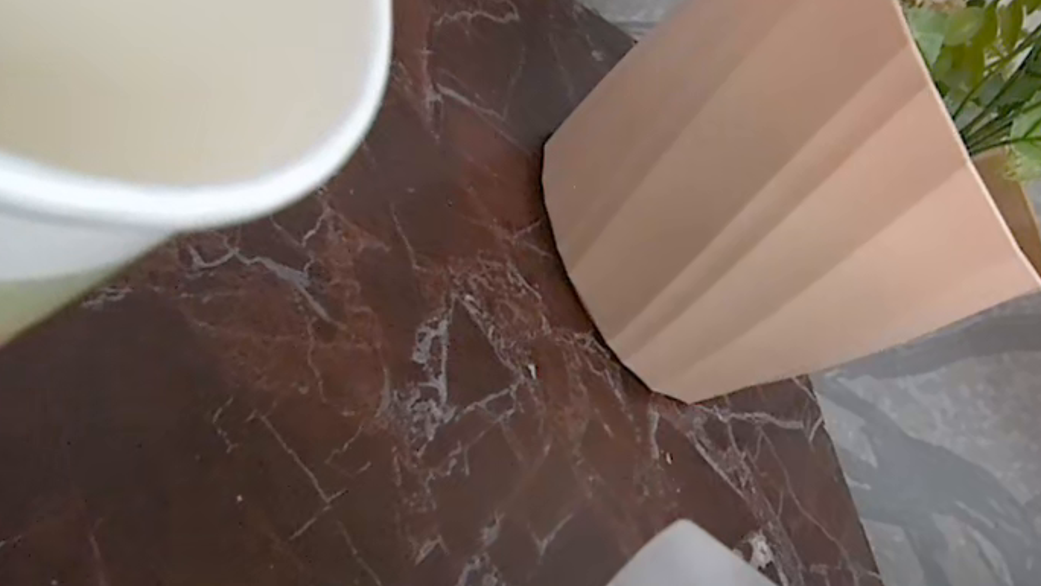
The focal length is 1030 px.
Prompt: Looking at the peach plant pot, how wide is it, in centimetres? No need to be exact.
Response: roughly 18 cm

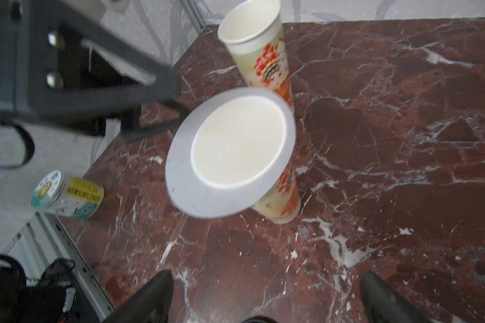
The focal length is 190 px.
Prompt: Looking at the lid at pixel x=234, y=140, how wide is it, in centimetres? No need to be exact.
Response: roughly 12 cm

